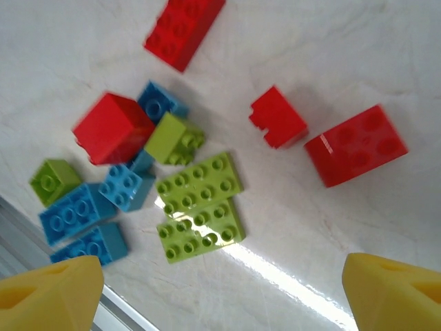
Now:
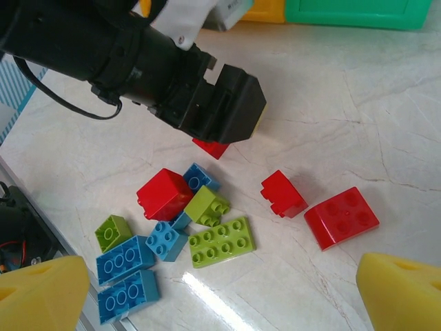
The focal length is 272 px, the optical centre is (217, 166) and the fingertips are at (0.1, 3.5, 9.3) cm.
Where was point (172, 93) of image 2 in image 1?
out of view
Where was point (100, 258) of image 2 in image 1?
[44, 214]
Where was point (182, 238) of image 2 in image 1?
[146, 183]
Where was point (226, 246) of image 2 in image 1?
[206, 191]
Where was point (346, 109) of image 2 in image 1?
out of view
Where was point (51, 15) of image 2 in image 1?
out of view
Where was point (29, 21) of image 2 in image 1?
out of view
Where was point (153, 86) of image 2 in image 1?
out of view
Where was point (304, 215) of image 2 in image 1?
[306, 145]
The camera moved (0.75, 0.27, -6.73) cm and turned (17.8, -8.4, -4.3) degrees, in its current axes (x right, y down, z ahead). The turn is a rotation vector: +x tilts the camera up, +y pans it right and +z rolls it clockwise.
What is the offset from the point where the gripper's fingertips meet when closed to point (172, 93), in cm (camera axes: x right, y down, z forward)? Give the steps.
Same point in image 1: out of view, so can't triangulate
Estimated depth ≈ 20.9 cm
Right of the camera = (x − centre x) × depth / focal length = (172 − 217) × 20.9 / 272 = -3.5 cm
Down from the camera = (y − centre y) × depth / focal length = (93 − 166) × 20.9 / 272 = -5.6 cm
Offset = (right, down, depth) − fingertips = (-3.5, -5.6, 20.9) − (0.1, 3.5, 9.3) = (-3.6, -9.1, 11.6) cm
Would closing now pinch that exact spot? no
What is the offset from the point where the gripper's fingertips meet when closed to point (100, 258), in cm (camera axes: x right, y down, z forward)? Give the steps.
Same point in image 1: (44, 214)
Lens distortion: small
Without the rotation = (44, 214) rotated by (-17.8, 8.4, 4.3) degrees = (76, 289)
Shift in y = 289 − 258 = 31 px
Pixels from centre = 289 − 166 = 123 px
Depth = (focal length × move down − pixels from centre × move ahead) / shift = (272 × 0.27 − 123 × (-6.73)) / 31 = (73.44 − (-827.79)) / 31 = 901.23 / 31 = 29.1 cm
Right of the camera ≈ -12.6 cm
Down from the camera ≈ 10.0 cm
Offset = (right, down, depth) − fingertips = (-12.6, 10.0, 29.1) − (0.1, 3.5, 9.3) = (-12.7, 6.5, 19.8) cm
Would closing now pinch that exact spot? no
